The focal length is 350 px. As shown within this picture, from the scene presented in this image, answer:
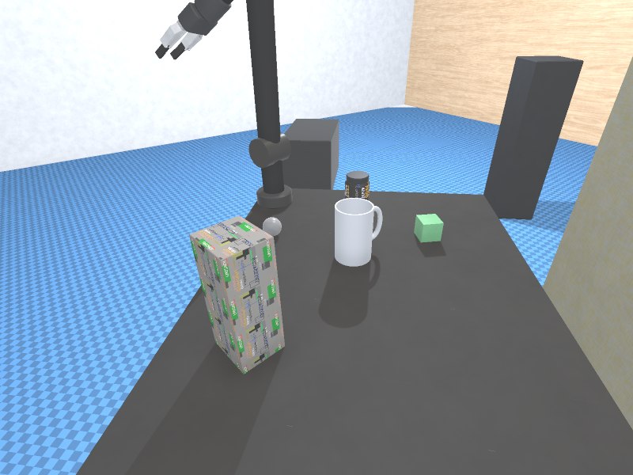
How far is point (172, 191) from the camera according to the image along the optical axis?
256.2 cm

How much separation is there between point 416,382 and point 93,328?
1.400 meters

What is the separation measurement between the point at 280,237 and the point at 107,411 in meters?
0.843

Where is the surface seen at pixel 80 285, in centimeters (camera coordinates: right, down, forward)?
(-110.4, 22.4, 164.8)

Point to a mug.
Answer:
(354, 230)

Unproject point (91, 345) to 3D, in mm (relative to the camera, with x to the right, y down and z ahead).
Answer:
(-850, 408, 1331)

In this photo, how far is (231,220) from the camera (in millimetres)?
465

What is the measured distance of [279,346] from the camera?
0.517 m

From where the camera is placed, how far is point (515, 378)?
0.469 metres

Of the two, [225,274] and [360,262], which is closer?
[225,274]

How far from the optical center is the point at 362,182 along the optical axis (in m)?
0.835

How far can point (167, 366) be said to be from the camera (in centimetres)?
50.0

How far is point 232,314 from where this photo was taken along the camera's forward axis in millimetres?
429

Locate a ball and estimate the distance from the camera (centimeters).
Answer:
[272,226], 77.6 centimeters

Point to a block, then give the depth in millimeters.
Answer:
[428,228], 746 millimeters

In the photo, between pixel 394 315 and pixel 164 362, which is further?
pixel 394 315

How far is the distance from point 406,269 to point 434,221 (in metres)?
0.142

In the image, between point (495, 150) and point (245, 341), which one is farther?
point (495, 150)

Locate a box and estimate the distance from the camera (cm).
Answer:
[240, 290], 42.3 cm

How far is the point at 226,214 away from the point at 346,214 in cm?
171.8

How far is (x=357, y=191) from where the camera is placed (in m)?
0.843
